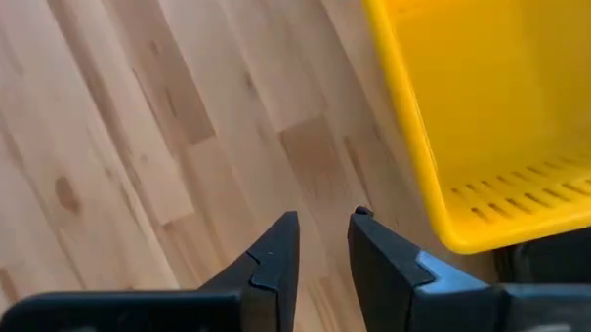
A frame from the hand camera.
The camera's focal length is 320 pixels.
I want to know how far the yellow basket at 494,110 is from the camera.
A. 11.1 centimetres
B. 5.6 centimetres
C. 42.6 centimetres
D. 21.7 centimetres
D.

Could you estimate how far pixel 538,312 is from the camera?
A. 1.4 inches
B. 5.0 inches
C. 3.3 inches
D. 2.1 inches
A.

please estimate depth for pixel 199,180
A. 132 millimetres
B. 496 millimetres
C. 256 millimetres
C.

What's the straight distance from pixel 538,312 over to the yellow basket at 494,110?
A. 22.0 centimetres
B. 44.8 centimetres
A.

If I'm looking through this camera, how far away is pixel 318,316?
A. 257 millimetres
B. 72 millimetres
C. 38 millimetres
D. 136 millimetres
A.

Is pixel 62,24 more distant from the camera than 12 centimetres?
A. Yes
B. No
A.

